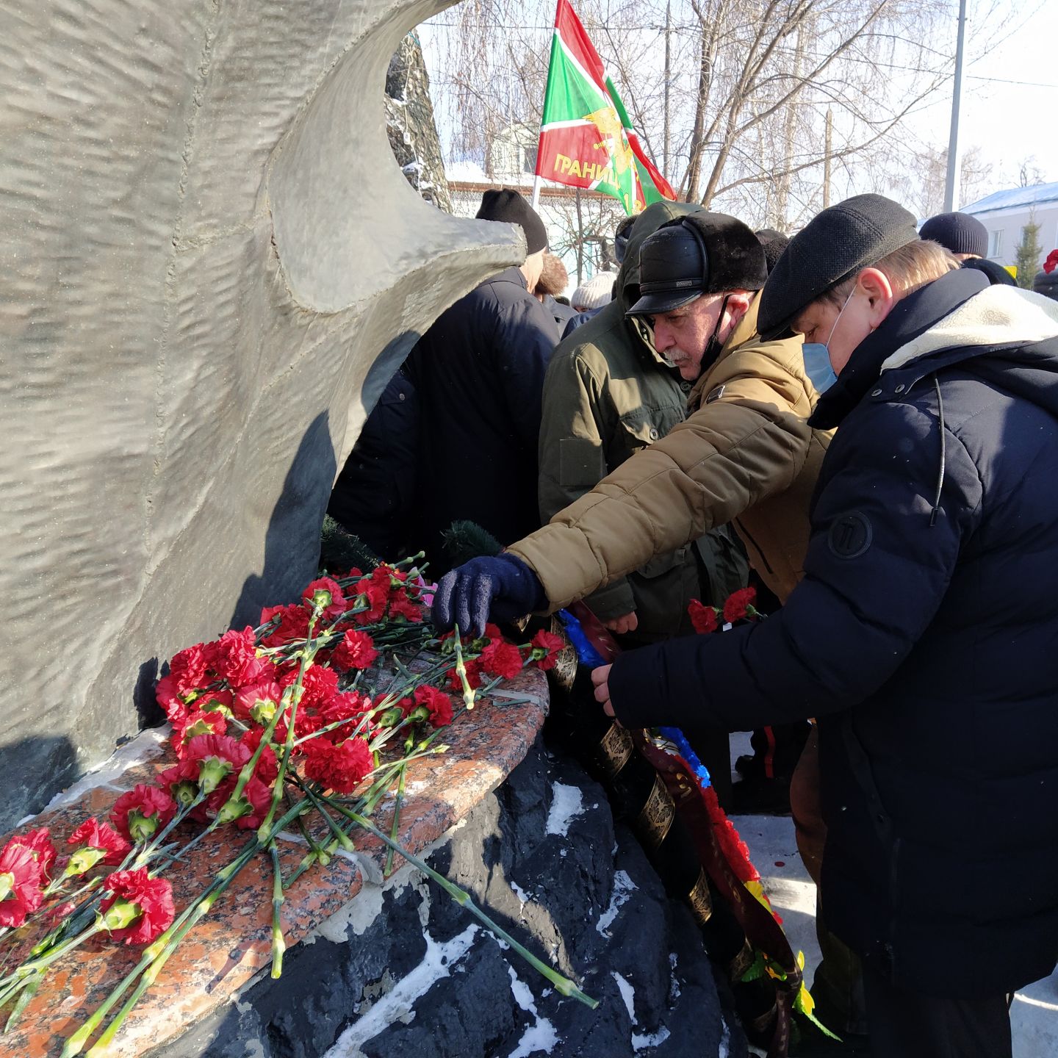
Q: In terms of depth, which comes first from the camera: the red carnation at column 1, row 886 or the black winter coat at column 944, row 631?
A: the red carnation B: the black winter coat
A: A
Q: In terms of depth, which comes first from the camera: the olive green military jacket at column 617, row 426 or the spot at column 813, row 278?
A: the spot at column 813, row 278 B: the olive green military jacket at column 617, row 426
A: A
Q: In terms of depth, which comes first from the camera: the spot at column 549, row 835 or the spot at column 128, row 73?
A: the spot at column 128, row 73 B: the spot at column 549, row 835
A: A
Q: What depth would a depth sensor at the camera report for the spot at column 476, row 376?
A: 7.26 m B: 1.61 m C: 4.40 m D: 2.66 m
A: D
